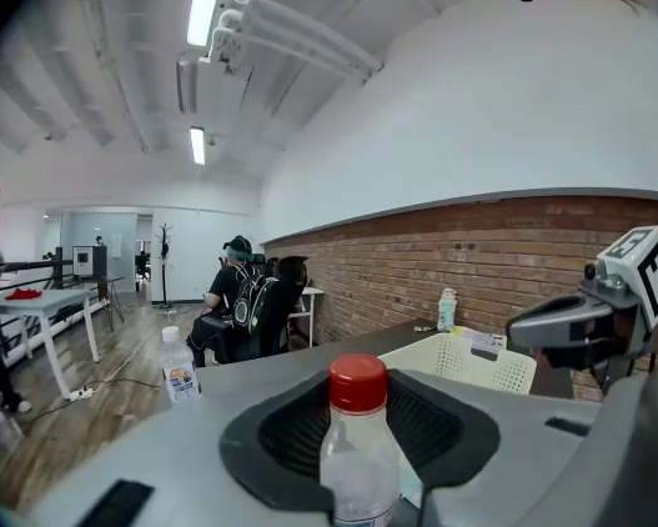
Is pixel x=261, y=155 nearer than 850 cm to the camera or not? yes
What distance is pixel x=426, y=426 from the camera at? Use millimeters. 55 mm
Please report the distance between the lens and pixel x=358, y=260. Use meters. 1.570 m
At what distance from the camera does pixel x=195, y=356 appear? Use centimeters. 135.3 cm
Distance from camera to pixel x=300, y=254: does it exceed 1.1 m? yes
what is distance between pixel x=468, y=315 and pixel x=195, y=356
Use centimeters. 202.2 cm
